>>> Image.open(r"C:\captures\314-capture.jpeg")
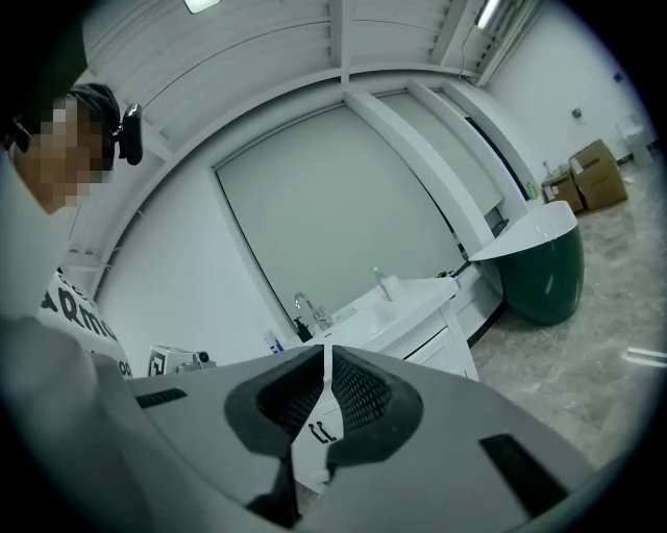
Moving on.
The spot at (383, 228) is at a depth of 46.7 in.
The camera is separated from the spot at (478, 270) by 29.7 in.
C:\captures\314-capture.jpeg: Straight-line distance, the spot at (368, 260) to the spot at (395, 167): 36.3 in.
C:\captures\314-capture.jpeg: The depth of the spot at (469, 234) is 41.0 in.
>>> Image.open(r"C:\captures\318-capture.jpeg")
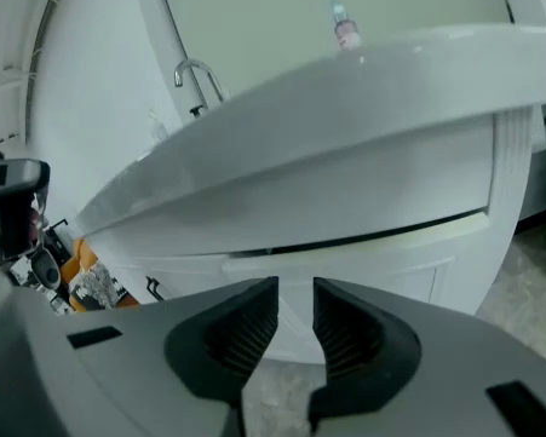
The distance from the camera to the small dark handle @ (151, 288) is 16.8 in.
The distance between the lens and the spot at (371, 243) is 6.0 in.
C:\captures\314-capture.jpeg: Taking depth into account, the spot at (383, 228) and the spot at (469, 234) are 29.3 in apart.
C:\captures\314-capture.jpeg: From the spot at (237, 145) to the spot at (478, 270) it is 89.9 in.
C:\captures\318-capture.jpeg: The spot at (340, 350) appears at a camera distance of 3.5 in.
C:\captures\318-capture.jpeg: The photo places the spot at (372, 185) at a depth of 4.9 in.
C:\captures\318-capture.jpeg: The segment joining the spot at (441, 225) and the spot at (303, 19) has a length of 32.4 in.
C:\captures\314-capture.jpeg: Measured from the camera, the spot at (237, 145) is 47.3 in away.
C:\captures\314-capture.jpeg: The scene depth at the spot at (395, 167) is 48.6 in.
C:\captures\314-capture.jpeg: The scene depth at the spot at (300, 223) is 46.3 in.
